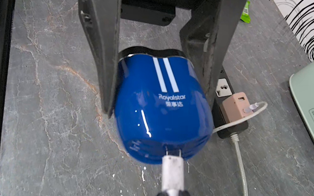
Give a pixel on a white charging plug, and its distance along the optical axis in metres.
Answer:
[172, 168], 0.101 metres

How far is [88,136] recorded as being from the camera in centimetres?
31.9

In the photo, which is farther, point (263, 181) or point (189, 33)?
point (263, 181)

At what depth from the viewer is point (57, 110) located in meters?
0.323

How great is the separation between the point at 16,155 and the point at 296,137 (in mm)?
490

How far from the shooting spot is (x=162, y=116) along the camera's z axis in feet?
0.346

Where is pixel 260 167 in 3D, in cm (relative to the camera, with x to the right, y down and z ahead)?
(18.6, 11.5, 37.6)

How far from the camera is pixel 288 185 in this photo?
37.7 cm

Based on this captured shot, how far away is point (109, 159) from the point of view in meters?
0.314

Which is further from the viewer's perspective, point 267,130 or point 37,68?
point 267,130

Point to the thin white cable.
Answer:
(244, 187)

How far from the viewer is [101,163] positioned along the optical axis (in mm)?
309

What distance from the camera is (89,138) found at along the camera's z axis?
31.9 cm

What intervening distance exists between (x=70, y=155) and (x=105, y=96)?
8.62 inches

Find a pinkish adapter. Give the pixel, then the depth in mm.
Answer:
[235,102], 326 mm

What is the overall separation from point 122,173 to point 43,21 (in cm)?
27.9

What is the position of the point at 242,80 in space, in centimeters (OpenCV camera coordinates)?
(19.2, -3.8, 45.6)

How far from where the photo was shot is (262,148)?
15.51 inches

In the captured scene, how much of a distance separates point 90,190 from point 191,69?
9.12 inches

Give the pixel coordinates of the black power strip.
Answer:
(221, 87)

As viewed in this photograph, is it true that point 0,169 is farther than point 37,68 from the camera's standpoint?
No
